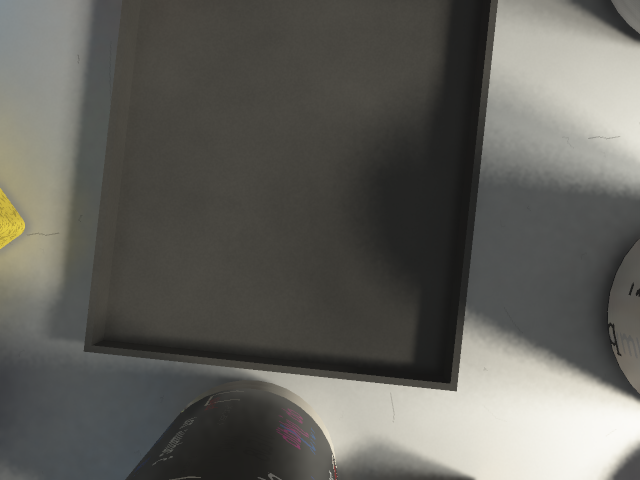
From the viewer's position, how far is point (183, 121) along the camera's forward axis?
24.5 cm

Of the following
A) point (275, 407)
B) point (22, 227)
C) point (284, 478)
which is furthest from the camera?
point (22, 227)

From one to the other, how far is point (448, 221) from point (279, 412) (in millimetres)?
86

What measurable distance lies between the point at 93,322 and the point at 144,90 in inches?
3.11

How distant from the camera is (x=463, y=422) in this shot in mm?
247

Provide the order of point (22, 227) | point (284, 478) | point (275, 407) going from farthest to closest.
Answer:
point (22, 227)
point (275, 407)
point (284, 478)

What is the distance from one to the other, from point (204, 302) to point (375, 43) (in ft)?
0.344

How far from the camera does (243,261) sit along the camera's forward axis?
244mm

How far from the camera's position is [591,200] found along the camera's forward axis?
0.814 feet

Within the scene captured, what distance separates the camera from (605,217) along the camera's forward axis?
0.813 ft

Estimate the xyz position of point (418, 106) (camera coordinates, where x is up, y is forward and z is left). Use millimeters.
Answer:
(45, 245, -33)

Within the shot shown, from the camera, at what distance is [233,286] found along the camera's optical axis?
24.4cm

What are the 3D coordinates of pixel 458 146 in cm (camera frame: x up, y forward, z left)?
(3.2, 24.5, -4.7)

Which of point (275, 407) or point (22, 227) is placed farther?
point (22, 227)

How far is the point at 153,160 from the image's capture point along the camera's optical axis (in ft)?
0.802

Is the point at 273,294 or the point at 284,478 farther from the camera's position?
the point at 273,294

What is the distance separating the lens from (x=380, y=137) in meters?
0.245

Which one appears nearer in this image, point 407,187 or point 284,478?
point 284,478

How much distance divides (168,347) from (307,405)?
51 millimetres

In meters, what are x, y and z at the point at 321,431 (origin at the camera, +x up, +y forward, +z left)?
(-0.061, 0.229, 0.000)

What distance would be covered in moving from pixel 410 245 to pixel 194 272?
73 mm

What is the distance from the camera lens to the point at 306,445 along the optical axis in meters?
0.195

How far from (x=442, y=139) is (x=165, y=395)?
12.8cm
